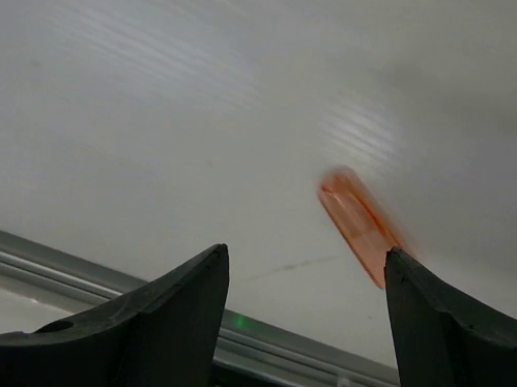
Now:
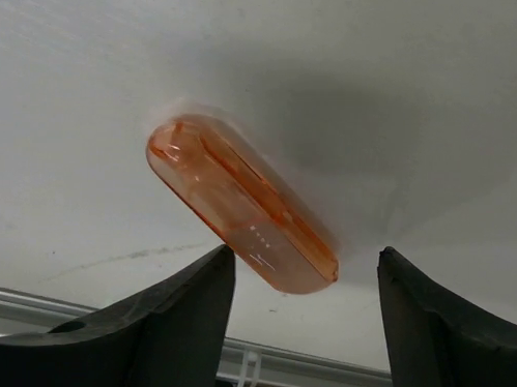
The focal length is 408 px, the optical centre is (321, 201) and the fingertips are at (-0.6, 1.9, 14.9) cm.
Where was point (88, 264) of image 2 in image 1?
[258, 275]
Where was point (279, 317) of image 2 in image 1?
[376, 326]
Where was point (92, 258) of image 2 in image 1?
[261, 269]
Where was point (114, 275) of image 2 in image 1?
[269, 284]
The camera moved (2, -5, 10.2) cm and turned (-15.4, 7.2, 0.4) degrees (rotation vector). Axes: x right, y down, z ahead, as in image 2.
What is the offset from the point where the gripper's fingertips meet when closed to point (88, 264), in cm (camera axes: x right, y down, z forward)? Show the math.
Same point in image 1: (258, 275)
Lens distortion: small
Corrected for the turn = (258, 275) rotated by (15.4, -7.2, -0.4) degrees = (205, 165)
Disparity in x = 205 − 88 = 117 px
Pixels from centre = 205 − 321 = -116 px
Depth = (focal length × move right − pixels from centre × move ahead) / disparity = (408 × 2 − (-116) × 10.2) / 117 = (816 − (-1183.2)) / 117 = 1999.2 / 117 = 17.1 cm
Right of the camera = (x − centre x) × depth / focal length = (88 − 321) × 17.1 / 408 = -9.8 cm
Down from the camera = (y − centre y) × depth / focal length = (264 − 201) × 17.1 / 408 = 2.6 cm
From the fingertips = (right, down, depth) − fingertips = (-9.8, 2.6, 17.1) − (-0.6, 1.9, 14.9) = (-9.2, 0.7, 2.2) cm
Between the fingers? no
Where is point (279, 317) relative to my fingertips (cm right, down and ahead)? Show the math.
Same point in image 1: (376, 326)
Lens distortion: small
Corrected for the turn = (376, 326) rotated by (15.4, -7.2, -0.4) degrees = (323, 212)
Disparity in y = 212 − 317 = -105 px
Pixels from centre = 212 − 201 = 11 px
Depth = (focal length × move down − pixels from centre × move ahead) / disparity = (408 × (-5) − 11 × 10.2) / (-105) = (-2040 − 112.2) / (-105) = -2152.2 / (-105) = 20.5 cm
Right of the camera = (x − centre x) × depth / focal length = (279 − 321) × 20.5 / 408 = -2.1 cm
Down from the camera = (y − centre y) × depth / focal length = (317 − 201) × 20.5 / 408 = 5.8 cm
From the fingertips = (right, down, depth) − fingertips = (-2.1, 5.8, 20.5) − (-0.6, 1.9, 14.9) = (-1.5, 3.9, 5.6) cm
Between the fingers? no
